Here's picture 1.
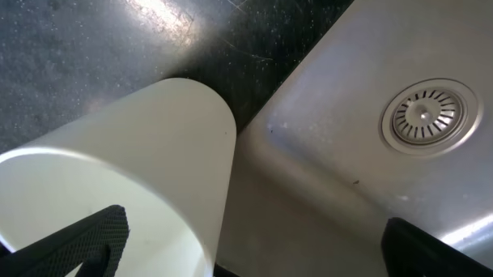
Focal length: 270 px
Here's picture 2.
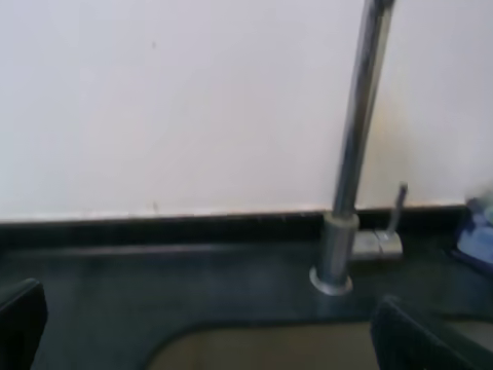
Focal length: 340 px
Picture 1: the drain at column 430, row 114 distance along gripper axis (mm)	225
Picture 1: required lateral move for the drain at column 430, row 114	right
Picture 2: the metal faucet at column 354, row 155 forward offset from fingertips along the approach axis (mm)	264
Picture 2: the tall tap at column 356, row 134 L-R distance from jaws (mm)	right: 148
